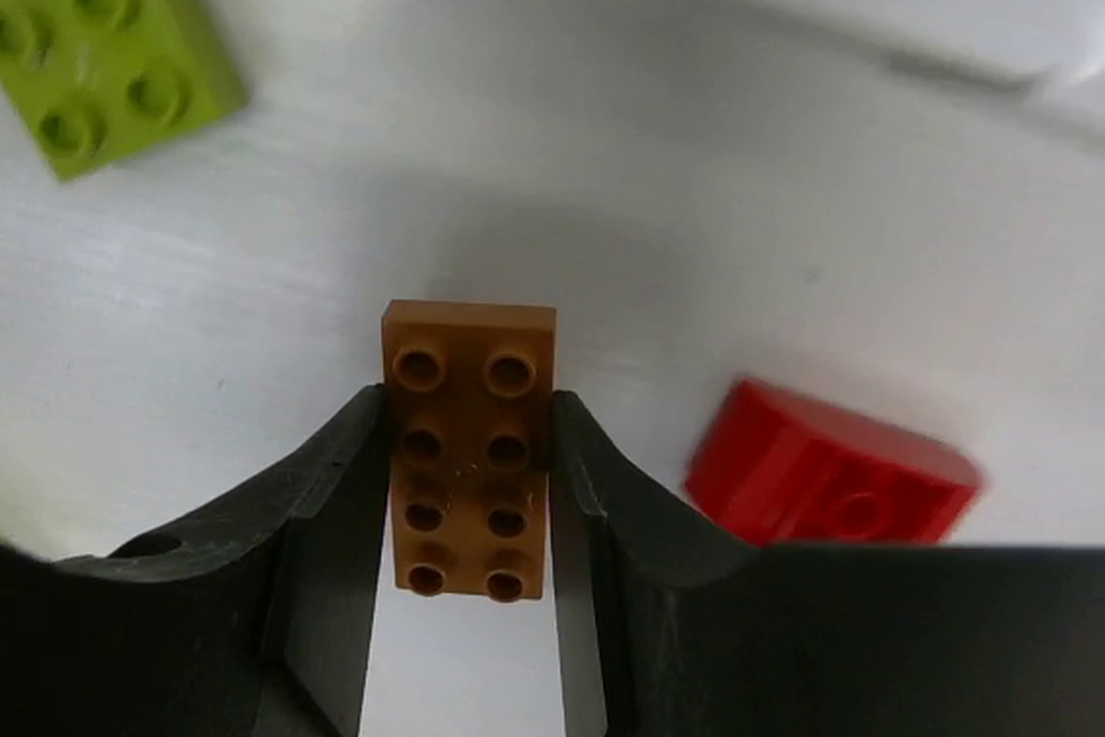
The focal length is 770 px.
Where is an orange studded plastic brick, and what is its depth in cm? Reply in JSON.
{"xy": [467, 368], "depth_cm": 12.7}
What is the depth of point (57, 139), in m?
0.124
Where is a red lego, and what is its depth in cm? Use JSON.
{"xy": [790, 465], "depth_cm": 15.7}
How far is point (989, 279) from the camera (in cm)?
16.3
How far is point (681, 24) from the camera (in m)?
0.139
